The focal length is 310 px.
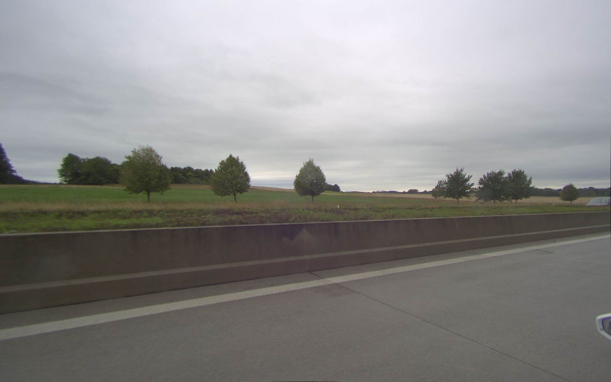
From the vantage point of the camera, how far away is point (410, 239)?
7.71 m

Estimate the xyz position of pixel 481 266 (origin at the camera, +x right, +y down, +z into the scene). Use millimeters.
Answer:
(3655, 1482, 6594)

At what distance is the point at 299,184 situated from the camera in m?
43.9

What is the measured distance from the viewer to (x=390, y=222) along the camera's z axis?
746 centimetres

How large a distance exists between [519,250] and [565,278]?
129 inches

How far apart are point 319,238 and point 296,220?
61 centimetres

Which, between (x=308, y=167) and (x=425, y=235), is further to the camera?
(x=308, y=167)

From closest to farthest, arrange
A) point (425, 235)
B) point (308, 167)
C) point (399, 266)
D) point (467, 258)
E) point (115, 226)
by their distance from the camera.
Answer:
point (115, 226) < point (399, 266) < point (467, 258) < point (425, 235) < point (308, 167)

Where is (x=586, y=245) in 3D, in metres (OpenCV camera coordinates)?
(8.62, 1.55, 9.71)

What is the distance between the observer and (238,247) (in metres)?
5.37

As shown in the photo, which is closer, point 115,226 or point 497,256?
point 115,226

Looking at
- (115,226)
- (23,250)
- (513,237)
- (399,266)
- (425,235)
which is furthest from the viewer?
(513,237)

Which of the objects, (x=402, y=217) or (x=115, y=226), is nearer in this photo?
(x=115, y=226)

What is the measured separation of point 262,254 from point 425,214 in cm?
505

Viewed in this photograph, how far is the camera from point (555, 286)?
5.26 m

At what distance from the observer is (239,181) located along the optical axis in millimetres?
37821

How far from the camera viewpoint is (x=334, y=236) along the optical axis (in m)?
6.55

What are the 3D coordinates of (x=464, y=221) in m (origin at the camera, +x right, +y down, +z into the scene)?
(4.52, 0.78, 9.03)

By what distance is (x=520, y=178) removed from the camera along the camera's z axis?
244 ft

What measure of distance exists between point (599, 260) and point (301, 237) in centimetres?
713

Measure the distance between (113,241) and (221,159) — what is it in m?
35.7

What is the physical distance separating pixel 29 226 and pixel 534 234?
1378 centimetres

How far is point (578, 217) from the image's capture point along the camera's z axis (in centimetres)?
1374
